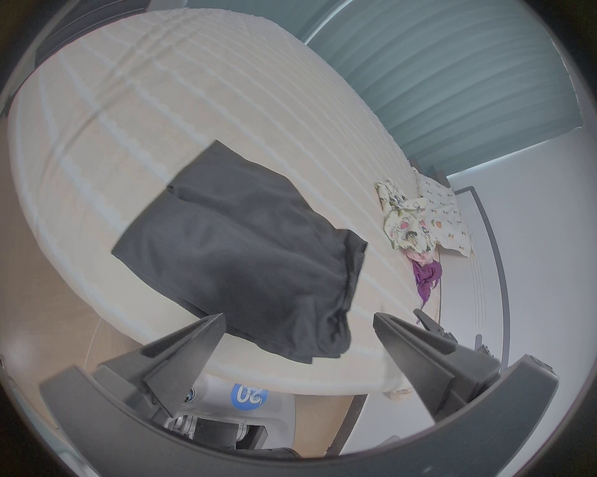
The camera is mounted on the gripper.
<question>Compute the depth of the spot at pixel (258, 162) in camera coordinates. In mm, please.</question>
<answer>About 236mm</answer>
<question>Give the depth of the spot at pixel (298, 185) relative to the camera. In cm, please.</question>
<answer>About 27.5cm</answer>
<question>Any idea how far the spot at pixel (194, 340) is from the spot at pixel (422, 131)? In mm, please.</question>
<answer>About 1835mm</answer>
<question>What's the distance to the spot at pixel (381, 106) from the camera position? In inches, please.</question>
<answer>About 40.6in</answer>
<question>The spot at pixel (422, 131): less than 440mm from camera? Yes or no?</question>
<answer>No</answer>
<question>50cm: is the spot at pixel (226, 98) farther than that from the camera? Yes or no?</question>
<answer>No</answer>
